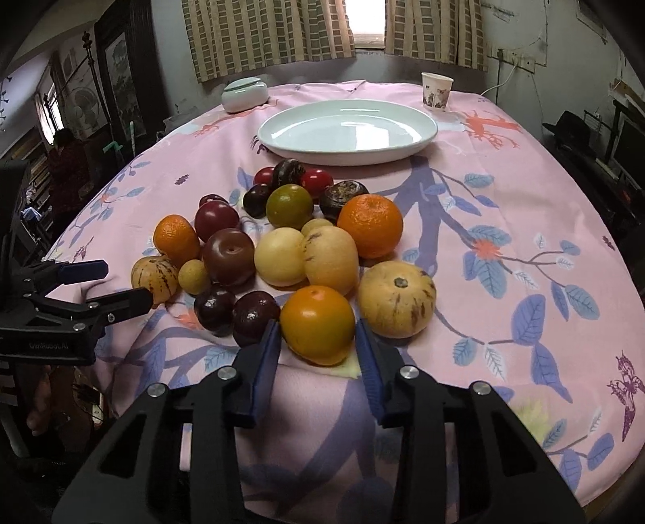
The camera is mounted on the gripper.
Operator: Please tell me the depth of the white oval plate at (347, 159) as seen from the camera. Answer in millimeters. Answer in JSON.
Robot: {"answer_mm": 237}
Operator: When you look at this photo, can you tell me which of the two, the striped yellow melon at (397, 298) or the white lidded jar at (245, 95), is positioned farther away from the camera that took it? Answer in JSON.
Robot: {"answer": "white lidded jar"}
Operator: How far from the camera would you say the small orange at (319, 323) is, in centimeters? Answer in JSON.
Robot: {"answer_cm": 10.9}
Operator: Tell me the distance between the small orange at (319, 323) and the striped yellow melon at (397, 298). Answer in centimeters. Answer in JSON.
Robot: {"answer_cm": 4.1}
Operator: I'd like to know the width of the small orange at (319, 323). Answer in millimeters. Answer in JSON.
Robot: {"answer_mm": 36}
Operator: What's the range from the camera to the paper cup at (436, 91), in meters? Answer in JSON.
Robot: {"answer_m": 0.382}
